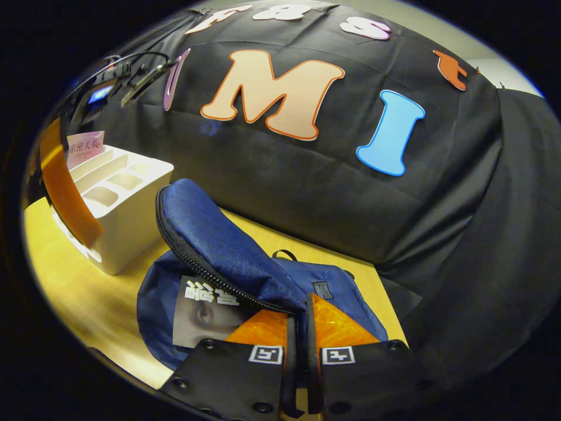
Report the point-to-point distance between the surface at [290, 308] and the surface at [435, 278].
83.0 centimetres
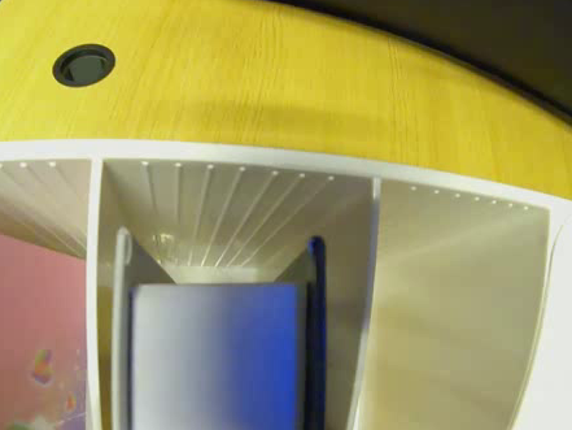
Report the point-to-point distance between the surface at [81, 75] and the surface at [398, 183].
29.2 centimetres
